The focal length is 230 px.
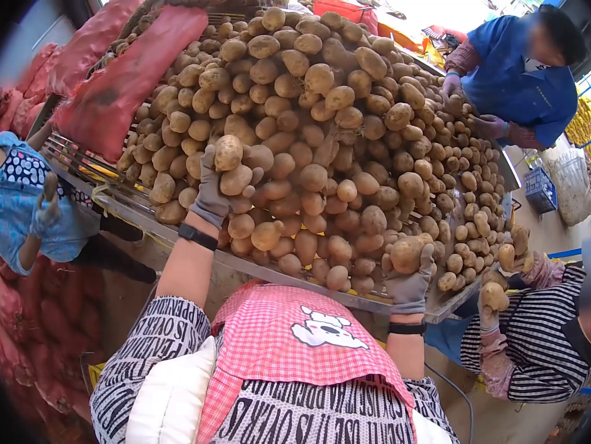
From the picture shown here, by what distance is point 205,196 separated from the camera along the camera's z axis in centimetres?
36.8

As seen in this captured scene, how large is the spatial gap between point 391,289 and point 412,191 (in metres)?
0.235

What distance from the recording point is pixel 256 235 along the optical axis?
46.8 centimetres

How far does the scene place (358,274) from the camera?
51.2 centimetres

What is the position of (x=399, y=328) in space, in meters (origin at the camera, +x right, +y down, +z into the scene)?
(0.193, 0.201, 0.358)

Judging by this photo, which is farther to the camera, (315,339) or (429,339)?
(429,339)

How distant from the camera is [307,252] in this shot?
1.656 feet

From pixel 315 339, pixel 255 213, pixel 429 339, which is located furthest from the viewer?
pixel 429 339

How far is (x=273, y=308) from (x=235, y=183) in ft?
0.675

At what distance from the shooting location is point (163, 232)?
1.462 feet

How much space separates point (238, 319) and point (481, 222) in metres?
0.741

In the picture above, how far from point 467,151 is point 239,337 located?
897 millimetres

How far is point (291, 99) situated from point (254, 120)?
0.109 m

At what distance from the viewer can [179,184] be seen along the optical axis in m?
0.504

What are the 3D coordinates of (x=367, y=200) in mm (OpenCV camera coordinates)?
(166, -50, 507)

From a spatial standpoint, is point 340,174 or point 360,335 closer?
point 360,335

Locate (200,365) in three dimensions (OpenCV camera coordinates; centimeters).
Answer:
(-9.0, 13.3, 16.6)

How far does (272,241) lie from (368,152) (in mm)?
318

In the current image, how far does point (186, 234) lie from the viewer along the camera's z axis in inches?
13.96

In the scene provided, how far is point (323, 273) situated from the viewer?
50.7cm

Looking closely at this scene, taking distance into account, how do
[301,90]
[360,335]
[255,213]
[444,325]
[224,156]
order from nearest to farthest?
[360,335]
[224,156]
[301,90]
[255,213]
[444,325]

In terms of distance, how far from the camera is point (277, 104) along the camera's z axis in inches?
17.19

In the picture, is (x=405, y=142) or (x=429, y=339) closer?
(x=405, y=142)
